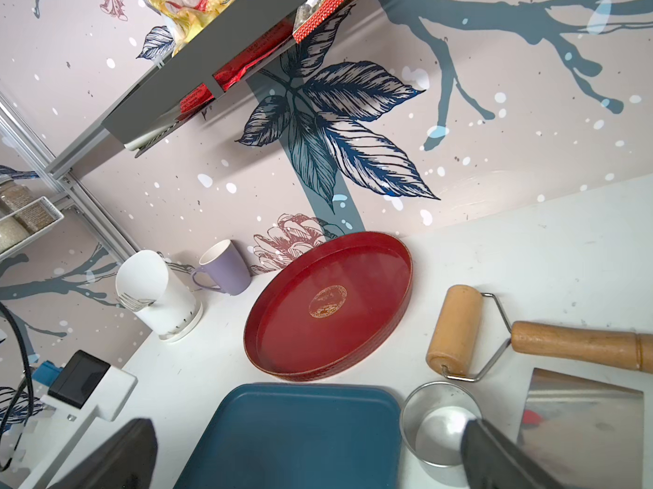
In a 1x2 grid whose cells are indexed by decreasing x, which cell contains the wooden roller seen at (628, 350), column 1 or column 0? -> column 0
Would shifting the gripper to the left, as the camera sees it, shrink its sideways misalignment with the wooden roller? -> no
